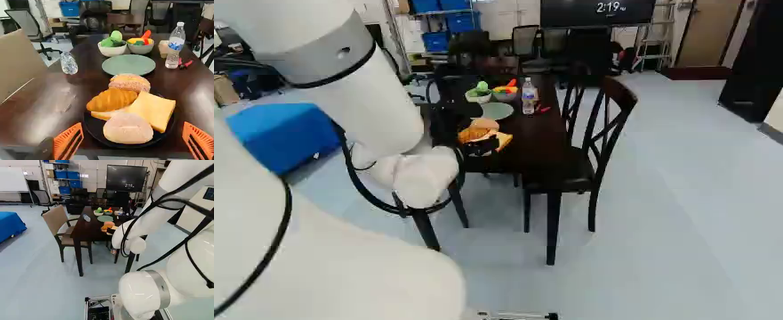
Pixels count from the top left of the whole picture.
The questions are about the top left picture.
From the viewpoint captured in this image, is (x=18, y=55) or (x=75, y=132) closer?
(x=75, y=132)

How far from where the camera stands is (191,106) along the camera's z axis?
341 millimetres

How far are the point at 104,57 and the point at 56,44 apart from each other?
12.016ft

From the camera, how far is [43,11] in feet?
12.899

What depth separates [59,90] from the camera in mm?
505

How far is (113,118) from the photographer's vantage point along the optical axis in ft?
0.912

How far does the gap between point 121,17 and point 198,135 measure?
1.311 metres

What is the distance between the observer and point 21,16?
96.14 inches

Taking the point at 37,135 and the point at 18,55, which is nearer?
the point at 37,135

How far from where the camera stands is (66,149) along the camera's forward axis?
0.138 m

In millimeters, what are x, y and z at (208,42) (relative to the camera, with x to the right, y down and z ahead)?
(2751, -1075, 3211)

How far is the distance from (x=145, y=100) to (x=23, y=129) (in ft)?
1.075

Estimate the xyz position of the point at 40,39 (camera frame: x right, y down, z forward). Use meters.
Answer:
(-1.194, -0.718, 2.782)

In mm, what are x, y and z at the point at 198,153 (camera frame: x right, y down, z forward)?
(98, 79, 112)

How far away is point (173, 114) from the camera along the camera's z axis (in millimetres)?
312

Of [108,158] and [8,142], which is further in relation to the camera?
[108,158]

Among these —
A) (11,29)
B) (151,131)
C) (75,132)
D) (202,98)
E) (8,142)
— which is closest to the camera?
(75,132)

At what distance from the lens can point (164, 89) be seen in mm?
441

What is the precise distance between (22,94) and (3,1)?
165.68 inches

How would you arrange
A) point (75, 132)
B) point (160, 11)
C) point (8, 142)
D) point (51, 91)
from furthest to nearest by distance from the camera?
point (160, 11), point (51, 91), point (8, 142), point (75, 132)

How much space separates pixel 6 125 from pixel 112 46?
54.7cm

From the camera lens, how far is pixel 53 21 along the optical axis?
12.778ft

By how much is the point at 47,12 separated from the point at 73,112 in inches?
153.23
